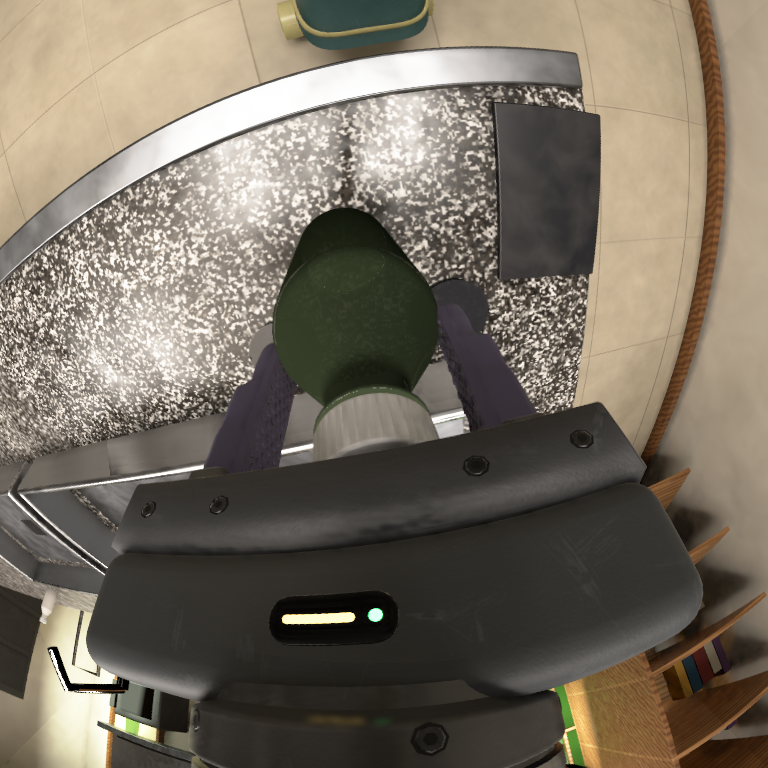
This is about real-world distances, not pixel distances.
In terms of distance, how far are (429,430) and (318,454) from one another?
0.025 meters

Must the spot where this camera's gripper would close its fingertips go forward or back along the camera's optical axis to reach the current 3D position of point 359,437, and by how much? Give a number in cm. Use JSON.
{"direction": "back", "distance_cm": 8.0}

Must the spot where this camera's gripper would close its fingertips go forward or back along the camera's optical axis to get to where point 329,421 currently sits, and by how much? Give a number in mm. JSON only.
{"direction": "back", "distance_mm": 70}

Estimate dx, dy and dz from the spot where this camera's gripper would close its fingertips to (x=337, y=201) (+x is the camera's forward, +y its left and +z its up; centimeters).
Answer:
(13.6, 3.3, 14.5)

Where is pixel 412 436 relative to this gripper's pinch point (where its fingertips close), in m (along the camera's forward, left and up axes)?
(-0.078, -0.015, -0.029)

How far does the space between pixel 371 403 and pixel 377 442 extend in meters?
0.012

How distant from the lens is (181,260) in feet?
0.978

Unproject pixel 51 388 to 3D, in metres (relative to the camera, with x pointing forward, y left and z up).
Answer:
(0.358, 0.486, -0.007)

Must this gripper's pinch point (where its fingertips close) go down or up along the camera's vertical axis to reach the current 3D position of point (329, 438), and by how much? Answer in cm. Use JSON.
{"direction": "down", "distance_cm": 3.0}

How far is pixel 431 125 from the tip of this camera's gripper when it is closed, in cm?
23.6

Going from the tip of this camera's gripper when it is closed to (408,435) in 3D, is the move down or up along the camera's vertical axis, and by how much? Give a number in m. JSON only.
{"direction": "down", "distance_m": 0.028}

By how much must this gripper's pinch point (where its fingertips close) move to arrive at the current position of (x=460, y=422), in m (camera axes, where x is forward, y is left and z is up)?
(0.312, -0.111, -0.069)

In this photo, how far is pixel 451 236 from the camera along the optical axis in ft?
1.039

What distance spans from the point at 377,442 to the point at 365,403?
0.012 metres

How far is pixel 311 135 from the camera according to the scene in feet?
0.815

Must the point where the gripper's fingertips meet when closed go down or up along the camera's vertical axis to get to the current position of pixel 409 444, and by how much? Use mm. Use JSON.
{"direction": "down", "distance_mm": 30}

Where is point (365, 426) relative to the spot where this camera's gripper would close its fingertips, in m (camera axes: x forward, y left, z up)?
(-0.077, -0.005, -0.027)

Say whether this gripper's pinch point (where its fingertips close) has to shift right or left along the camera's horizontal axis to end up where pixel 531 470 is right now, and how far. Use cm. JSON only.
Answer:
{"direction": "right", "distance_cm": 3.4}

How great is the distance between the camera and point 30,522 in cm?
56.5

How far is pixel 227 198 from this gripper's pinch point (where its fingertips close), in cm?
23.4
